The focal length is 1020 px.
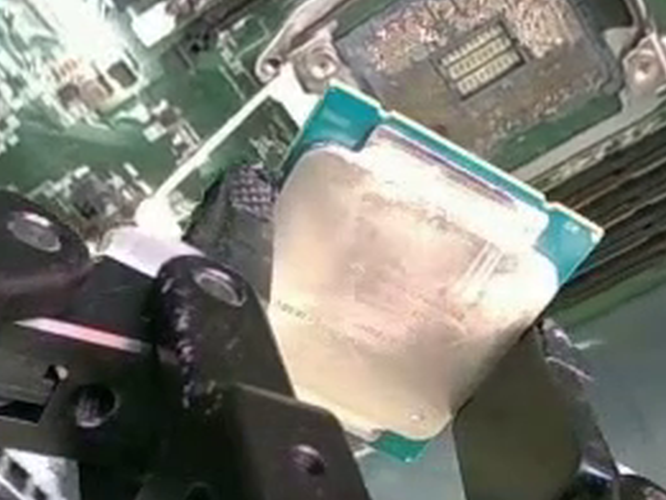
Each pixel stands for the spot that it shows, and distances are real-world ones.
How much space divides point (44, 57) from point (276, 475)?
218mm

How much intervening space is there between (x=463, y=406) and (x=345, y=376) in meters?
0.019

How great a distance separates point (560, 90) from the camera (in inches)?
10.84

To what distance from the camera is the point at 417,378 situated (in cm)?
15.4

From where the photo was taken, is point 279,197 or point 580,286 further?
point 580,286

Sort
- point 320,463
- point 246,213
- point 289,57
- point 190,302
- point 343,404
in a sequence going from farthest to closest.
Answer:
point 289,57 → point 343,404 → point 246,213 → point 190,302 → point 320,463

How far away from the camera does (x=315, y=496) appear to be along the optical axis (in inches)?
3.20

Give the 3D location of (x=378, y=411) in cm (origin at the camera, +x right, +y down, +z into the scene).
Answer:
(0.7, 2.6, 15.8)

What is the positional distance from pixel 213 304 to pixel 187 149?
182 mm

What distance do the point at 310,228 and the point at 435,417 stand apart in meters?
0.039

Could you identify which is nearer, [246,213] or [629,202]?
[246,213]

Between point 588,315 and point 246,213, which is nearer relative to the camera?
point 246,213

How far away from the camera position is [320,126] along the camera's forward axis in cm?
13.6

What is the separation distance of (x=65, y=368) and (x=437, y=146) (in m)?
0.060

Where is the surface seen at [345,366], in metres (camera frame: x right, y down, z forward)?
(0.002, 0.018, 0.153)

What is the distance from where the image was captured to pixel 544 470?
5.13 inches

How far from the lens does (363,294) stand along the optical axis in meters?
0.147

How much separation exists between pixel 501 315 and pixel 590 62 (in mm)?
143

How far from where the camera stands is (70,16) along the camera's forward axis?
0.270 meters

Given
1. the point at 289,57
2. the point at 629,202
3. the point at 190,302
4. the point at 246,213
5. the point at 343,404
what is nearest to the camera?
the point at 190,302

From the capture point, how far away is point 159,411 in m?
0.102

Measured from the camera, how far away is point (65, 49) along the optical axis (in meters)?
0.274

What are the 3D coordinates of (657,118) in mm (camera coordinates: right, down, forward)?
(88, -35, 281)
